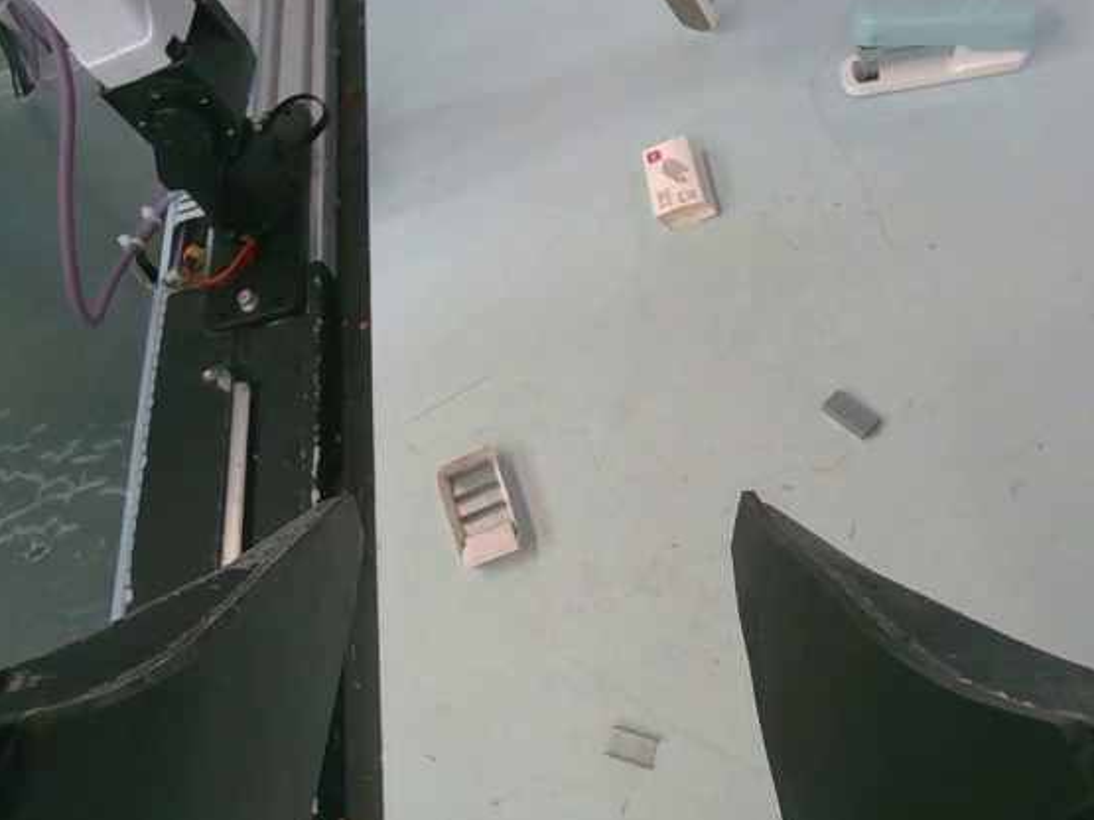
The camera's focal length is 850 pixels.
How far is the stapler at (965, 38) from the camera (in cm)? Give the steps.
Actual size ≈ 9.9 cm
Opposite edges: (858, 46), (1033, 33)
Size in pixels = √((1033 - 858)² + (46 - 33)²) = 175 px
Distance from the camera = focal length · actual size / size in pixels = 850 · 9.9 / 175 = 48.1 cm
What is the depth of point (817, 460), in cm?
42.5
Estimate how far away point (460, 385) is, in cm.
49.9
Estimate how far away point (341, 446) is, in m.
0.512
